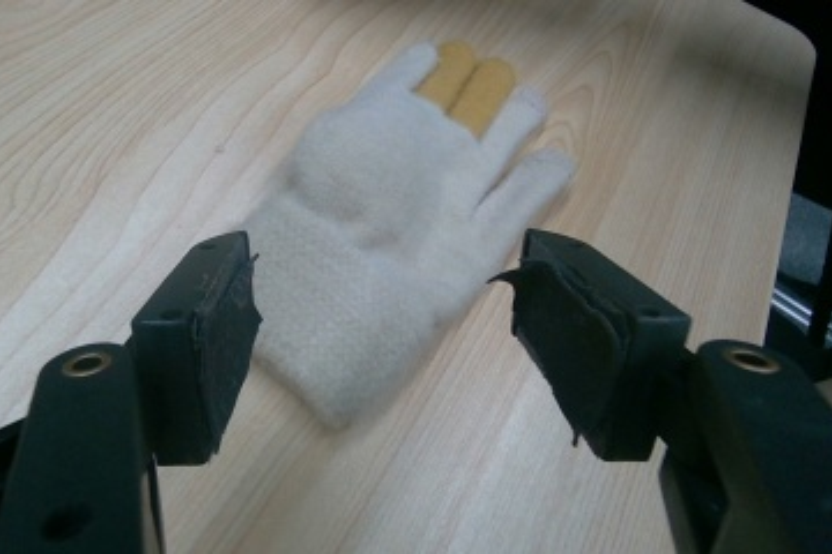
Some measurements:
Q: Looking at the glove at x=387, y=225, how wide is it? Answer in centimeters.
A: Just about 8.9 centimeters.
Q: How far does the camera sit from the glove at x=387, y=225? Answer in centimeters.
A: Its depth is about 18.5 centimeters.
